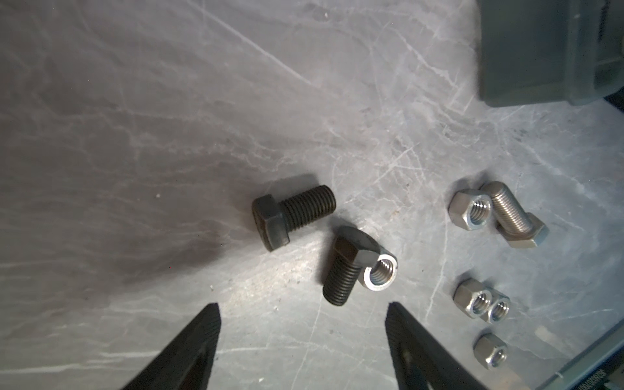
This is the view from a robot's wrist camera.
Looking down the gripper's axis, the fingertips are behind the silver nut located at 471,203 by 6.2 centimetres.
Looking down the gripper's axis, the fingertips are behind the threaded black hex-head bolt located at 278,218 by 1.8 centimetres.
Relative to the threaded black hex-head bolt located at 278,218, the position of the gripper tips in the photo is lower.
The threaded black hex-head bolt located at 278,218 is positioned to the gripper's left.
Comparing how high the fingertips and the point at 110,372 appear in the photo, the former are higher.
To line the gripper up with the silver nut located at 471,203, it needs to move 10.9 centimetres to the right.
